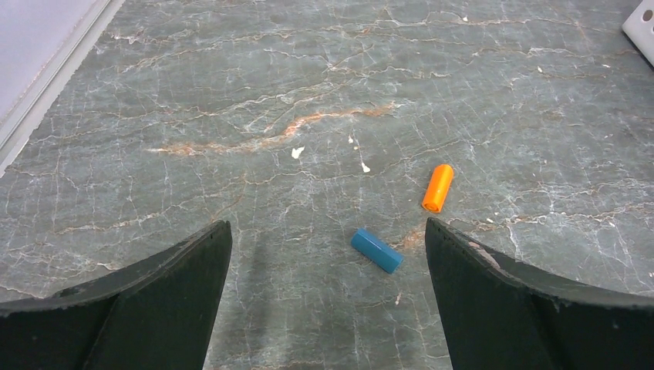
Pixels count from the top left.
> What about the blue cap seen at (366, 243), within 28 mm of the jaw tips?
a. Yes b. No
b. No
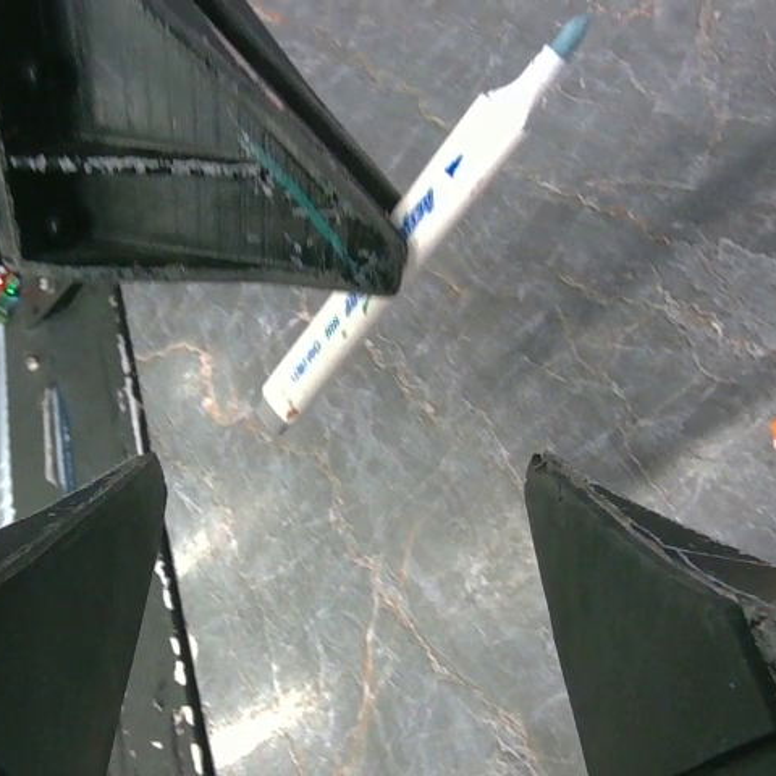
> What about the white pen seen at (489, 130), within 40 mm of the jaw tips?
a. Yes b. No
b. No
